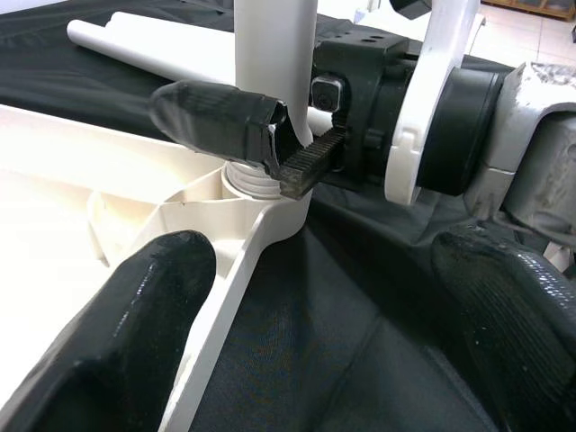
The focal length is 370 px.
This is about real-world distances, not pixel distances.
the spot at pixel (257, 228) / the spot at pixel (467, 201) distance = 103 millimeters
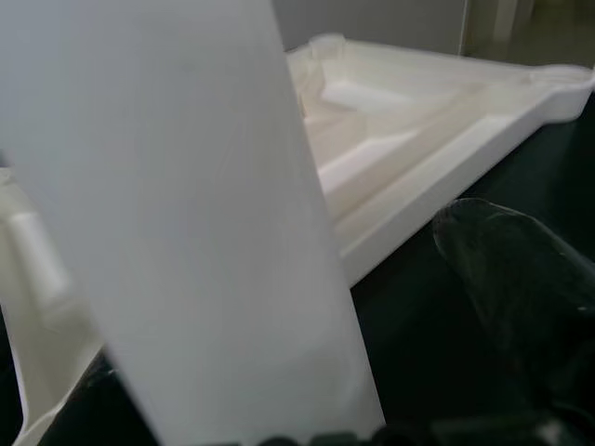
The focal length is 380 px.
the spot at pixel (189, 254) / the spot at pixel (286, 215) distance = 17 millimeters
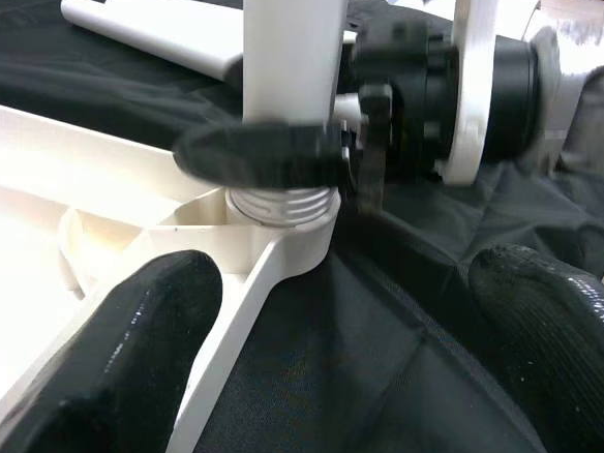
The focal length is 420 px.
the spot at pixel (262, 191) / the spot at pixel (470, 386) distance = 126 millimeters
